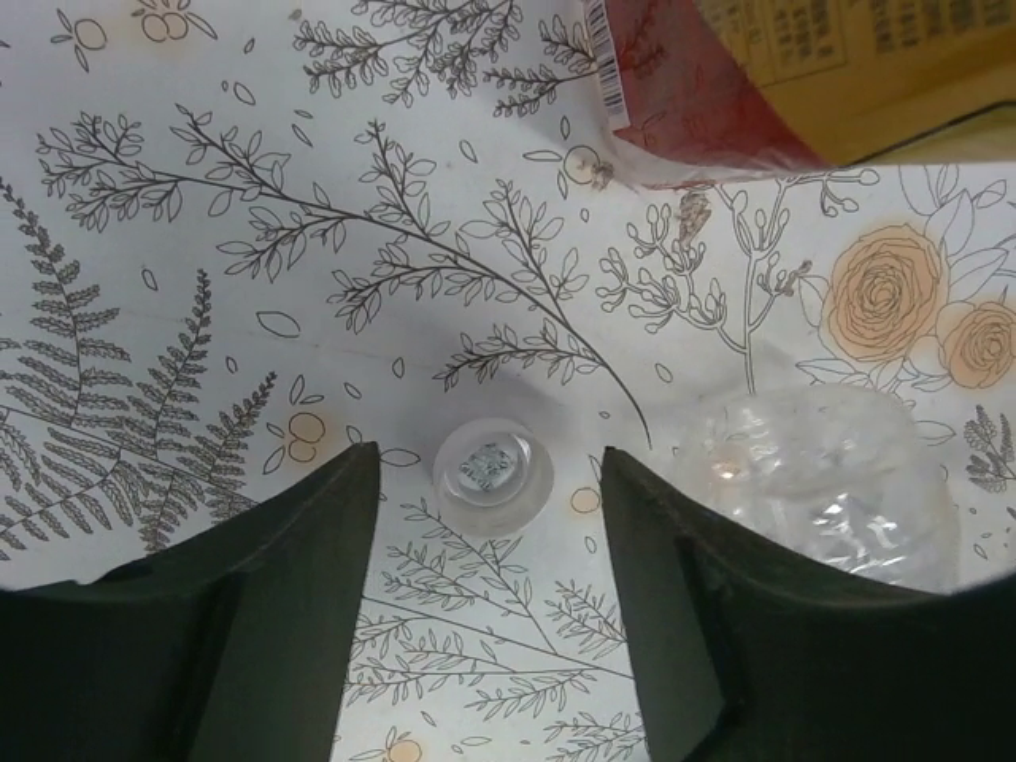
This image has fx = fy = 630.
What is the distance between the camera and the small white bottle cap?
~168 millimetres
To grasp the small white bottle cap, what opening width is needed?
~32 millimetres
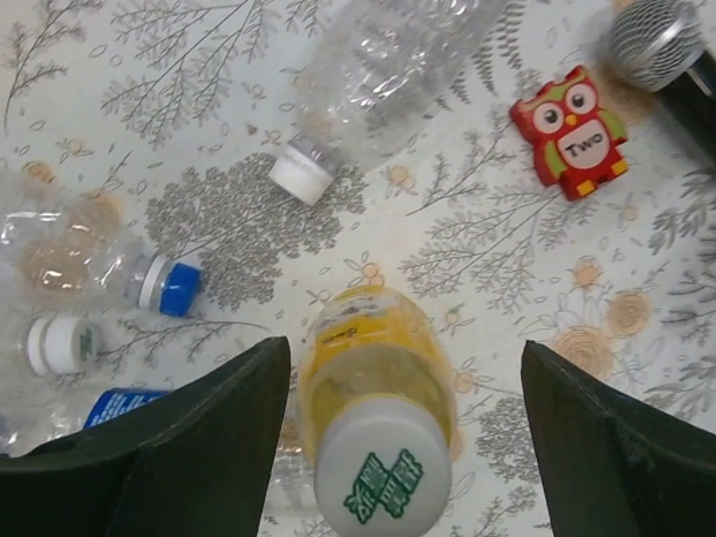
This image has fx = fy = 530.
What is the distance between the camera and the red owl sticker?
~313 millimetres
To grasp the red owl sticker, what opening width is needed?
~53 millimetres
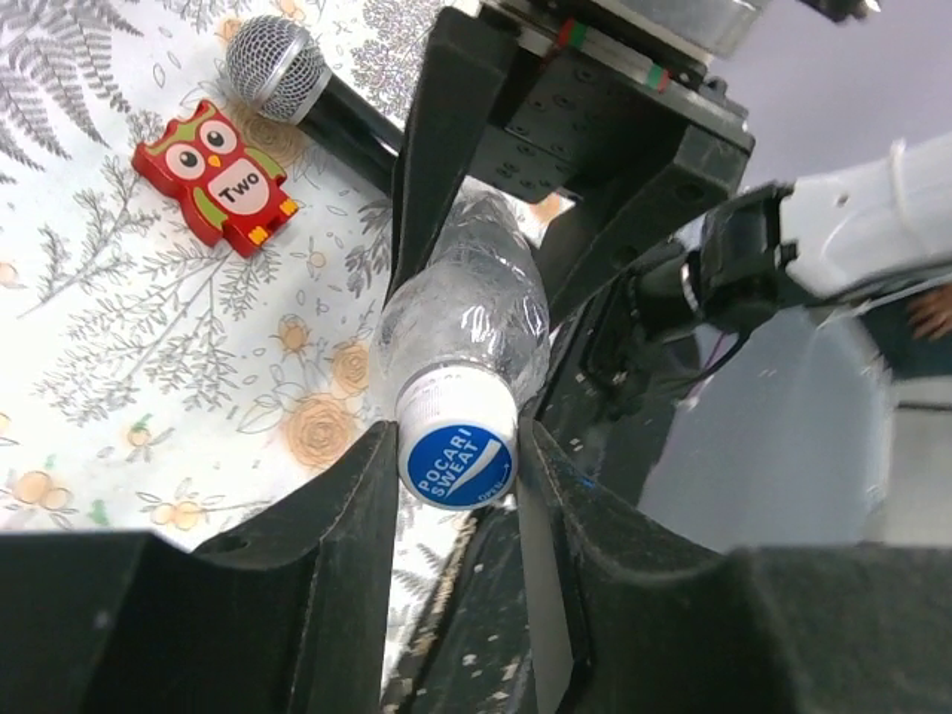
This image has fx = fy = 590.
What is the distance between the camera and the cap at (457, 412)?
~133 millimetres
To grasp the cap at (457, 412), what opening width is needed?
~27 millimetres
